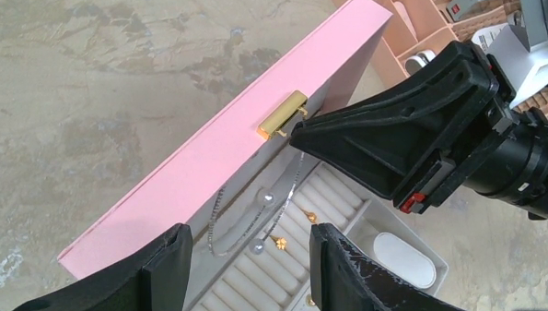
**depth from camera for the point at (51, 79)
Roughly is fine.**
approx. 420 millimetres

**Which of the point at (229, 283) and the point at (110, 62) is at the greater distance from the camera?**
the point at (110, 62)

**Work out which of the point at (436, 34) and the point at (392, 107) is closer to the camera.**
the point at (392, 107)

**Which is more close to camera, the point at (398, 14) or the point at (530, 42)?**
the point at (530, 42)

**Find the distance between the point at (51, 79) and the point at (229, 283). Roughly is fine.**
approx. 288 millimetres

